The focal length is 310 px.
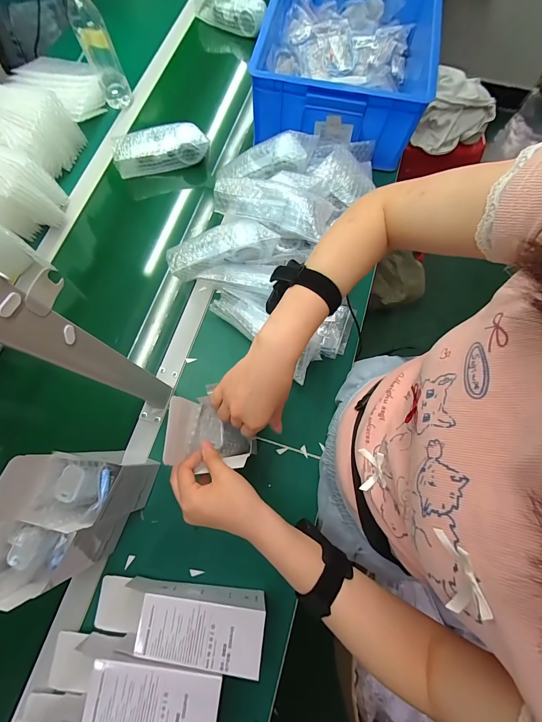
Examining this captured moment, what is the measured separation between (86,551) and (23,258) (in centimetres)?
54.7

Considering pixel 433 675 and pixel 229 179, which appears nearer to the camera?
pixel 433 675

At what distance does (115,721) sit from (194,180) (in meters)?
0.94

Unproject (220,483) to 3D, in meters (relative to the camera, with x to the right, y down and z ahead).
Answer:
(-0.053, 0.125, 0.330)

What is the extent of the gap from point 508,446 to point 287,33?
3.052 ft

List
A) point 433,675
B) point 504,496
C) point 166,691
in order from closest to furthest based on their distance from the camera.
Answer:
point 504,496, point 433,675, point 166,691

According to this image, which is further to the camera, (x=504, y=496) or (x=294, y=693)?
(x=294, y=693)

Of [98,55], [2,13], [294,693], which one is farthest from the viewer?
[294,693]

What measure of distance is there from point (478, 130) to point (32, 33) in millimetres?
1263

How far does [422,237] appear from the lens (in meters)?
0.29

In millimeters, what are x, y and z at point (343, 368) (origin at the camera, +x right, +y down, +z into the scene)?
(129, 10, 579)

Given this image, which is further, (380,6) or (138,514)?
(380,6)

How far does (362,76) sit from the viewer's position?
66.7 centimetres

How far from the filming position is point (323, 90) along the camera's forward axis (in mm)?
555

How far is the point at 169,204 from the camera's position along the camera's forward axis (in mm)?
780

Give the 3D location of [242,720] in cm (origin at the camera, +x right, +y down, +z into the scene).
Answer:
(-4.2, 49.0, 45.6)

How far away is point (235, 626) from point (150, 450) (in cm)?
27.4

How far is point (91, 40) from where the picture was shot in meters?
0.63

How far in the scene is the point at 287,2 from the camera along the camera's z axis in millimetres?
658

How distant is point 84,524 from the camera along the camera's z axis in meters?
0.36

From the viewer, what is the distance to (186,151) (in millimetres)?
659

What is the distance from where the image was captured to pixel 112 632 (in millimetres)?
471

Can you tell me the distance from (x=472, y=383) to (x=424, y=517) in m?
0.10
